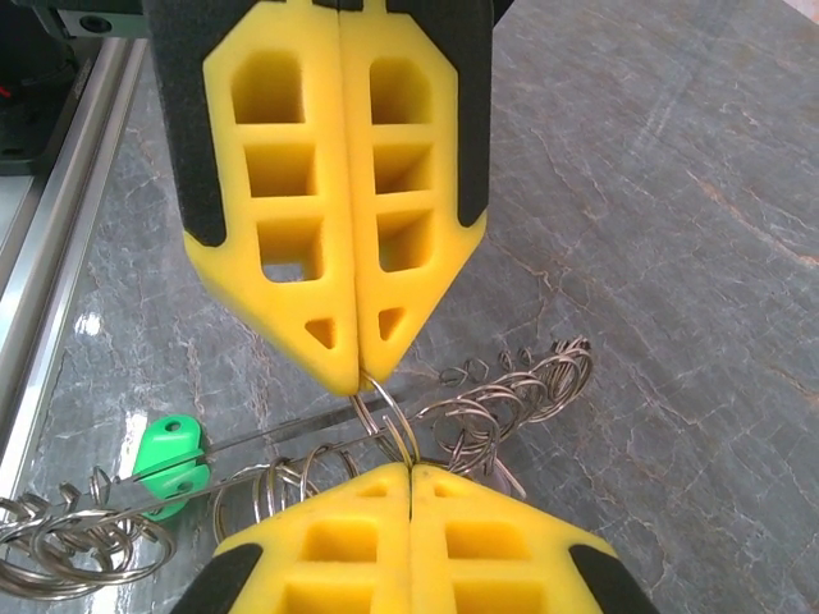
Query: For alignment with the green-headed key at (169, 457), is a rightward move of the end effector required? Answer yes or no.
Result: no
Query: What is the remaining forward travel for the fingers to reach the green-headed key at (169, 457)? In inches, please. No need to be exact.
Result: 3 in
